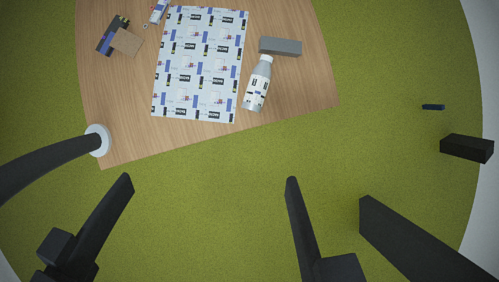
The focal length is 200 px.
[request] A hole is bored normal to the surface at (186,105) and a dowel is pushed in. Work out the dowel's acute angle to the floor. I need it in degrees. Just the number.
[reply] 90
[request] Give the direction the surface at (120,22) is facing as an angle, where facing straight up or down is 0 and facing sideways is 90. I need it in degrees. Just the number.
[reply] 0
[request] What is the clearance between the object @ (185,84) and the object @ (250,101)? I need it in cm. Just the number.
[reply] 1.8
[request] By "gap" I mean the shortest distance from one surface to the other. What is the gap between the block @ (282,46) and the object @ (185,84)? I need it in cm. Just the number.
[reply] 3.5
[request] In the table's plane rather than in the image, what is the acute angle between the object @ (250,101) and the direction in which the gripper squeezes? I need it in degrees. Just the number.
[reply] 73
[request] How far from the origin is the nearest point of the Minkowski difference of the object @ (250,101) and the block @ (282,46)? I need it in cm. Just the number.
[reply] 1.1
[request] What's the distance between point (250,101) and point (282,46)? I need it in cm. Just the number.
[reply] 15.6
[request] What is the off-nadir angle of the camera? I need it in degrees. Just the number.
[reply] 11
